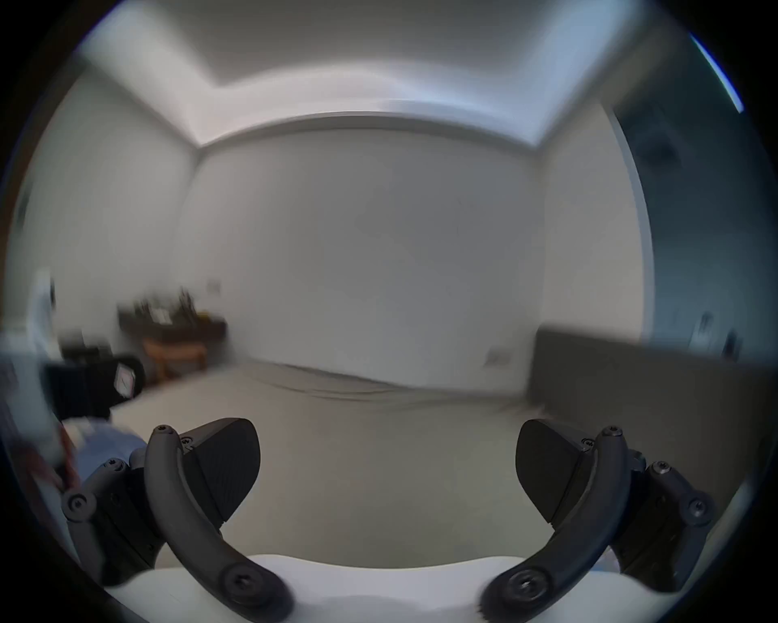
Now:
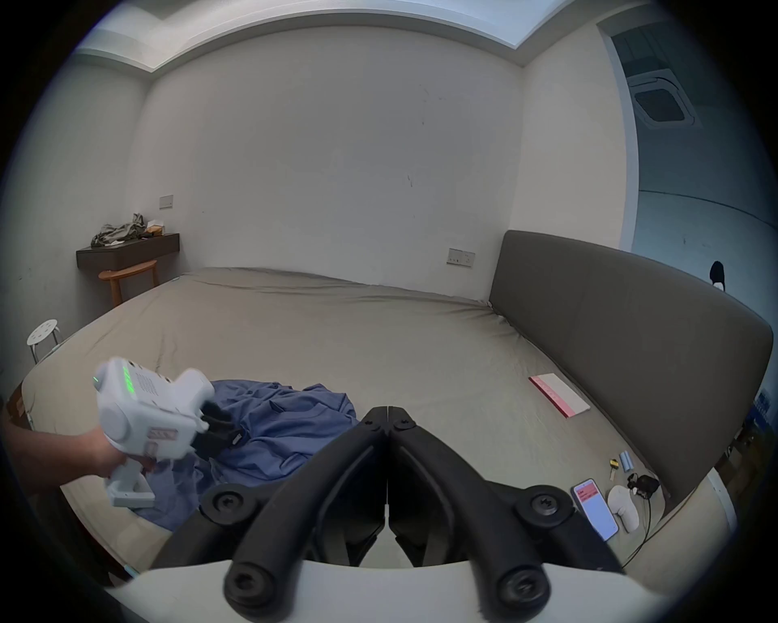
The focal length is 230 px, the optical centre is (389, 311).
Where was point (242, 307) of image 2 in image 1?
[299, 414]
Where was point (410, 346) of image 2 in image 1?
[460, 455]
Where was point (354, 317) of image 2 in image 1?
[406, 427]
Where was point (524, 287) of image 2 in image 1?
[559, 380]
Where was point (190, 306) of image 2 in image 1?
[246, 406]
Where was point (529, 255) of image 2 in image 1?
[562, 349]
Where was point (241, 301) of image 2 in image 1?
[296, 406]
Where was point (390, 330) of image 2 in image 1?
[440, 439]
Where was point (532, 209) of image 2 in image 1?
[561, 302]
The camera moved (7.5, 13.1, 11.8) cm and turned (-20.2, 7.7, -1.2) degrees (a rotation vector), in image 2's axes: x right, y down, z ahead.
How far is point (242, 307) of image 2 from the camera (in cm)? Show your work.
Match in image 1: (299, 414)
Lens distortion: too large to triangulate
Depth ≈ 83.2 cm
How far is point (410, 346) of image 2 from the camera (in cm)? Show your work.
Match in image 1: (460, 455)
Lens distortion: too large to triangulate
Depth ≈ 77.7 cm
